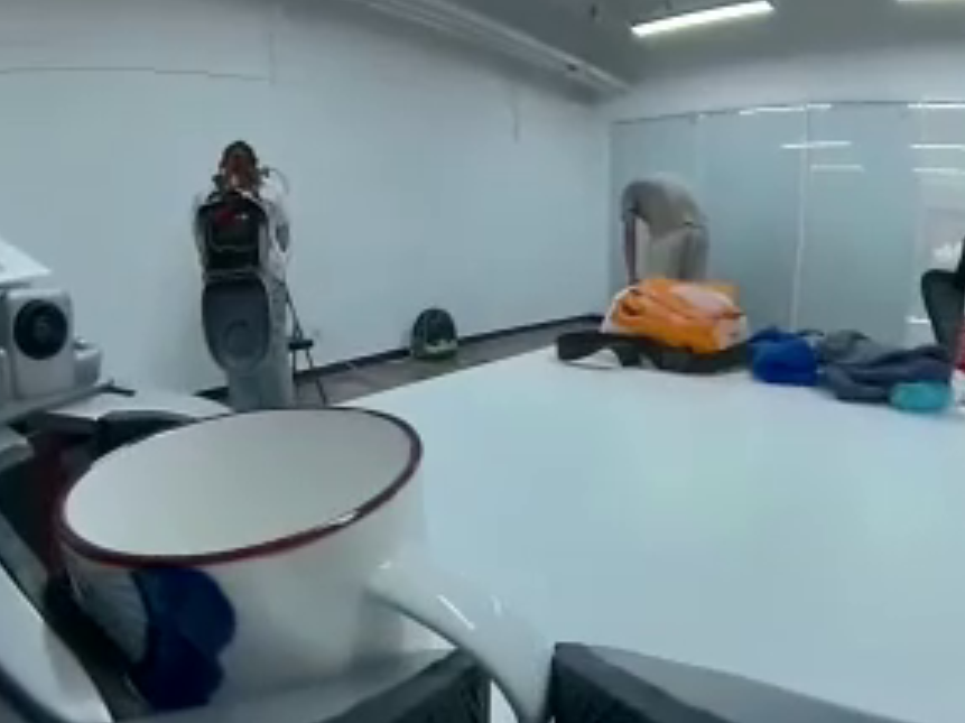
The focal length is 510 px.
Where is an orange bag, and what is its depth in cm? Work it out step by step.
Pixel: (677, 314)
Opposite edges: (611, 310), (745, 320)
Size in pixels = √((745 − 611)² + (320 − 310)²) = 134 px
True size ≈ 16.1 cm
Distance = focal length × true size ÷ size in pixels = 510 × 16.1 ÷ 134 = 61.3 cm
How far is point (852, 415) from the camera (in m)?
0.419
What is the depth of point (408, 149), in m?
4.122
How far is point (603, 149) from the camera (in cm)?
592.7
